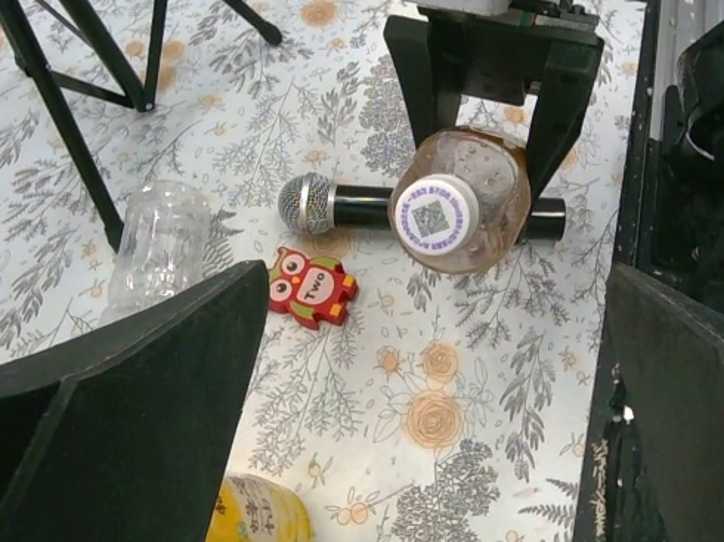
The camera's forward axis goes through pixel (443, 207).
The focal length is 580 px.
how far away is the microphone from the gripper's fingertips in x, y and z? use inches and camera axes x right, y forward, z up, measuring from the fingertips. (-3.9, 12.0, 0.8)
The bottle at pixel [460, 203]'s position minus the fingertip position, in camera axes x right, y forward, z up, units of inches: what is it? (0.3, 2.6, 0.8)
